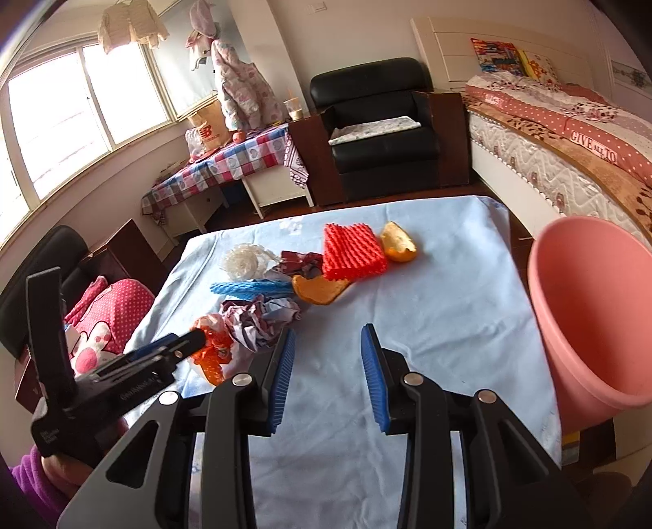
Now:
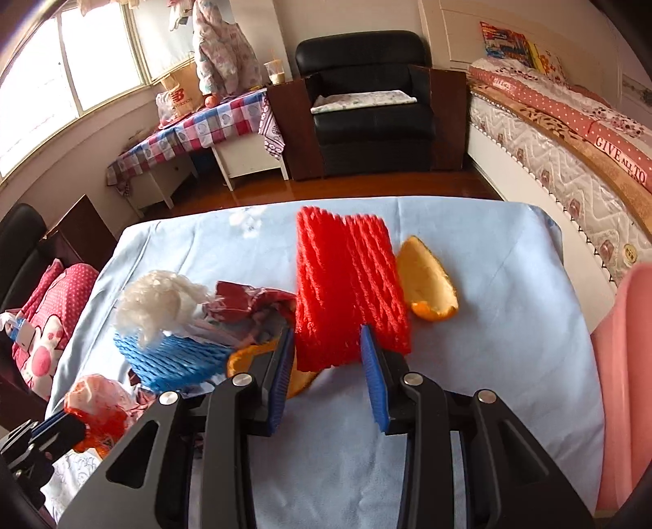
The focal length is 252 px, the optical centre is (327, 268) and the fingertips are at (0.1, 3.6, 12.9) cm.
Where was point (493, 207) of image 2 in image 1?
[449, 201]
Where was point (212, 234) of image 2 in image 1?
[267, 235]
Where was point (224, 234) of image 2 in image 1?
[276, 235]
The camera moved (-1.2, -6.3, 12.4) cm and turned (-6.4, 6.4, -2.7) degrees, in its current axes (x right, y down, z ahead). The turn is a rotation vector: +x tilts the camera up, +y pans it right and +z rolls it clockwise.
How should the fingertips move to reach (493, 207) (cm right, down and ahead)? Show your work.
Match in image 1: (449, 201)
Lens distortion: too large to triangulate
Depth ≈ 18.4 cm
Right of the camera ≈ 14.8 cm
Down from the camera ≈ -5.5 cm
From the fingertips = (right, down, depth) - fingertips = (14.8, -5.5, 18.4) - (0.1, 3.6, 12.9) = (14.7, -9.1, 5.5) cm
Would the fingertips close on that exact spot? no
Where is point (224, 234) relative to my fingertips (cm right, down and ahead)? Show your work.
Match in image 1: (276, 235)
Lens distortion: small
Without the rotation = (276, 235) rotated by (6.4, -6.4, 2.7) degrees = (247, 201)
Disparity in y = 201 - 234 = -33 px
Pixels from centre = 201 - 268 = -67 px
Depth = (focal length * move down - pixels from centre * move ahead) / disparity = (252 * (-6.3) - (-67) * 12.4) / (-33) = (-1587.6 - (-830.8)) / (-33) = -756.8 / (-33) = 22.9 cm
Right of the camera ≈ -10.0 cm
Down from the camera ≈ -3.3 cm
From the fingertips = (right, down, depth) - fingertips = (-10.0, -3.3, 22.9) - (0.1, 3.6, 12.9) = (-10.1, -6.9, 10.0) cm
Would the fingertips close on that exact spot? no
